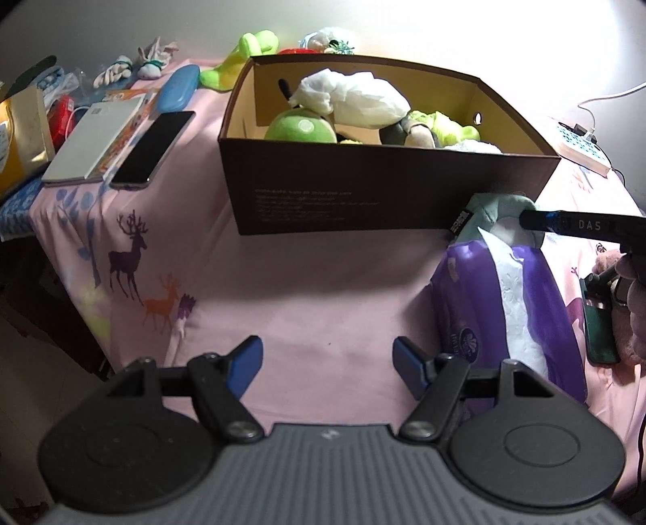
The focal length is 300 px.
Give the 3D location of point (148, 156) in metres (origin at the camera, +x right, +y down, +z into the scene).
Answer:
(-0.269, -0.162, 0.355)

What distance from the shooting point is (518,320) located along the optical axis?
0.17 meters

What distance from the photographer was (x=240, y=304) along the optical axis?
0.802 ft

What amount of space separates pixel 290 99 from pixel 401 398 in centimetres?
29.1

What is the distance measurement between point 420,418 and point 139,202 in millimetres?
391

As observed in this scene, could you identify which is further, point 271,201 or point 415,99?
point 415,99

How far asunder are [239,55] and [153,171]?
0.28 m

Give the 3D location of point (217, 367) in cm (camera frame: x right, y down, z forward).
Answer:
(-4.3, 3.6, 10.0)

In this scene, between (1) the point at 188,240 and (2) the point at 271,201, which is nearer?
(2) the point at 271,201

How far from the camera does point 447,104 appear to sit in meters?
0.38

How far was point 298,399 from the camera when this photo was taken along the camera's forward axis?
205 mm

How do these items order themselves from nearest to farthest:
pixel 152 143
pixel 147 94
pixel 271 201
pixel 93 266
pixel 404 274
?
pixel 271 201 → pixel 404 274 → pixel 93 266 → pixel 152 143 → pixel 147 94

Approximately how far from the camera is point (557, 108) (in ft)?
1.77

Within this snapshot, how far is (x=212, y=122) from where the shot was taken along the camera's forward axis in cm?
40.4

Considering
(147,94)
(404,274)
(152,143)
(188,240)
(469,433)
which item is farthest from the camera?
(147,94)

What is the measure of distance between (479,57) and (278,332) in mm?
705

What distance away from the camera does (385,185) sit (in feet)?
0.77

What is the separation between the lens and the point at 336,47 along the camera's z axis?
1.544 ft

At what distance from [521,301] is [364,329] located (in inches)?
4.89

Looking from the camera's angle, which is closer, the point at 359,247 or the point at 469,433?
the point at 469,433

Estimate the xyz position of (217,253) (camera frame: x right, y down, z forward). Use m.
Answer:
(-0.110, -0.014, 0.273)

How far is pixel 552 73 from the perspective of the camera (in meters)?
0.47

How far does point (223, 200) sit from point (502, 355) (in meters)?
0.31
